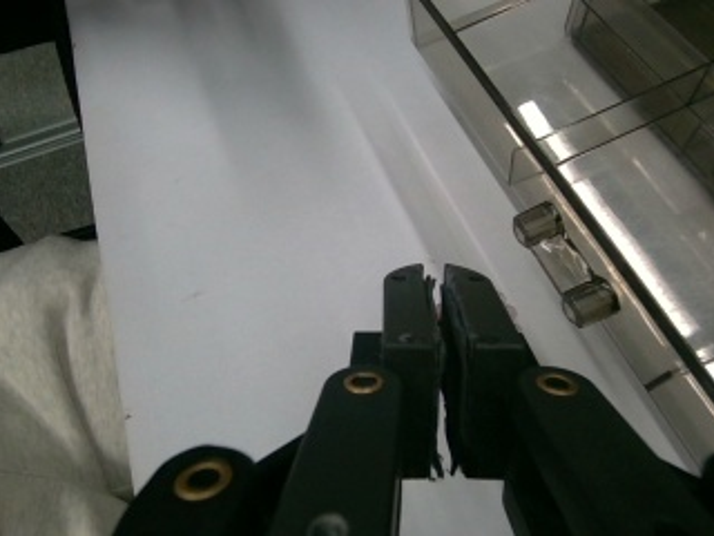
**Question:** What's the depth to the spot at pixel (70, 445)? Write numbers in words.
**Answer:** Eleven inches.

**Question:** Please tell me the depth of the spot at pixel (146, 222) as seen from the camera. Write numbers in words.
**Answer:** Eight inches.

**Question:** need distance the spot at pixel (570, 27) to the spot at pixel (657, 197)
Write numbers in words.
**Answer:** Four inches.

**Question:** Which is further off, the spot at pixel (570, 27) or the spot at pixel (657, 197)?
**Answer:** The spot at pixel (570, 27).

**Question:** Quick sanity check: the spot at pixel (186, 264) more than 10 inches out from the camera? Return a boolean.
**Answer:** False

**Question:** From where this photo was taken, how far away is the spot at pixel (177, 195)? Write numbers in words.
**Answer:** Eight inches.

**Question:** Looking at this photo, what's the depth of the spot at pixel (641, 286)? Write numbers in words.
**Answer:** Four inches.

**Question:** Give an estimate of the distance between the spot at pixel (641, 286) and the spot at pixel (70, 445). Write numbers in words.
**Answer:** Twelve inches.

